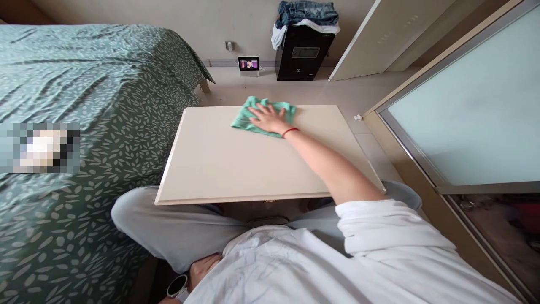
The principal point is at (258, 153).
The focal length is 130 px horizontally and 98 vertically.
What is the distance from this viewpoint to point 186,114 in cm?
43.0

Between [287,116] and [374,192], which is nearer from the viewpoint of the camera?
[374,192]

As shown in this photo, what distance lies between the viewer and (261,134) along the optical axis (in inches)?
15.04

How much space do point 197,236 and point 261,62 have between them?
2013 mm

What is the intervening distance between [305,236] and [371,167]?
0.29 metres

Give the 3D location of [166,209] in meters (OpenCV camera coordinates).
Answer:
(-0.226, 0.183, 0.321)

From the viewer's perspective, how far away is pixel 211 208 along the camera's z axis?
0.43 metres

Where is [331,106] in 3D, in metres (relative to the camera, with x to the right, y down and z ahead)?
(0.253, -0.218, 0.460)

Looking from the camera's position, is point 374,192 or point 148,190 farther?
point 148,190

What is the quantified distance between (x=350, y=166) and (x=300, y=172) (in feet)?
0.44

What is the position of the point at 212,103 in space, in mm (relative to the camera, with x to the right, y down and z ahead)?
(-456, -644, 1285)

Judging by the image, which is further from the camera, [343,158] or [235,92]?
[235,92]

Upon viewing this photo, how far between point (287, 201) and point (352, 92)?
1.90 m

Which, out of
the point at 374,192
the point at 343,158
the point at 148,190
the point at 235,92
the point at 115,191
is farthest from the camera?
the point at 235,92

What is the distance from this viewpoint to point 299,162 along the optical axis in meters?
0.36

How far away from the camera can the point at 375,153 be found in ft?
3.81

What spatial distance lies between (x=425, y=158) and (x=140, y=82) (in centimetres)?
175.6

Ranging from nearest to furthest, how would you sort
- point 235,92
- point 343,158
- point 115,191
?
point 343,158, point 115,191, point 235,92

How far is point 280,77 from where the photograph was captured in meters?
1.36

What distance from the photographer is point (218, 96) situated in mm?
1231

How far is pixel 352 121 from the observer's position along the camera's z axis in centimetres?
131.4

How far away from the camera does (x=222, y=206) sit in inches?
27.43

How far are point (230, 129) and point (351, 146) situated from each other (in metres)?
0.37
